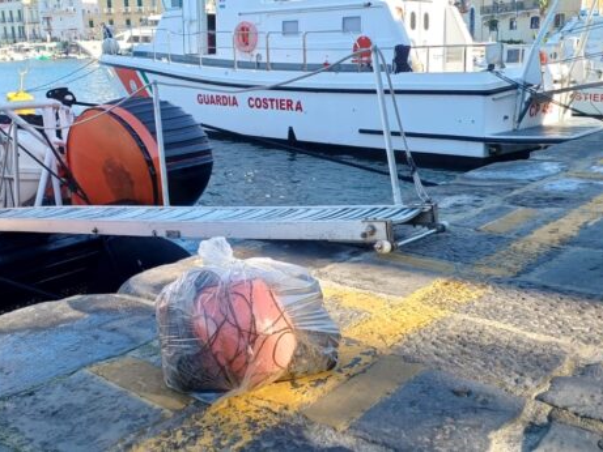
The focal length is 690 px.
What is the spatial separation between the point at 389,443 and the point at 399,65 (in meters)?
9.73

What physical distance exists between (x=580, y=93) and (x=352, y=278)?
12837mm

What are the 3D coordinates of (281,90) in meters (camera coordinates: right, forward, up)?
(-0.34, 12.06, 2.37)

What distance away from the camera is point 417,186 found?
3496 millimetres

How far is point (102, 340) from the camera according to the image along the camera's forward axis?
2293 millimetres

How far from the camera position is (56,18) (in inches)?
3168

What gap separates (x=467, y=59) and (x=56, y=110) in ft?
24.9

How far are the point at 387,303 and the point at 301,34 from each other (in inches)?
413

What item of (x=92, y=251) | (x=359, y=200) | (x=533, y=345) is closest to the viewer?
(x=533, y=345)

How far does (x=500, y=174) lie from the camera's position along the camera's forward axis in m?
4.99

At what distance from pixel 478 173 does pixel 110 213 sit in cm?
264

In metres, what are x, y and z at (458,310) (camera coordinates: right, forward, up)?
(0.55, 2.38, -0.30)

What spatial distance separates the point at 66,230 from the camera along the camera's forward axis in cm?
404

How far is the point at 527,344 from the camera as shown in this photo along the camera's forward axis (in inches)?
82.5

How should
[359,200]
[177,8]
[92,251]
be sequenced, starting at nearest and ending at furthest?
1. [92,251]
2. [359,200]
3. [177,8]

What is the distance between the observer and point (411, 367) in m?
1.98

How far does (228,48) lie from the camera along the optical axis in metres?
13.4

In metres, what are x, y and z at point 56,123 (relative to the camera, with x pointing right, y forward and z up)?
(-1.92, 5.56, 0.81)

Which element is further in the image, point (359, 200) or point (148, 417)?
point (359, 200)

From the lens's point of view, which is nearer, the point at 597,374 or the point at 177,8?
the point at 597,374

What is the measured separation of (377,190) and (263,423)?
26.6 ft

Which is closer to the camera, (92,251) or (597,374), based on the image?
(597,374)

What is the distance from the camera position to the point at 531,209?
3835 millimetres
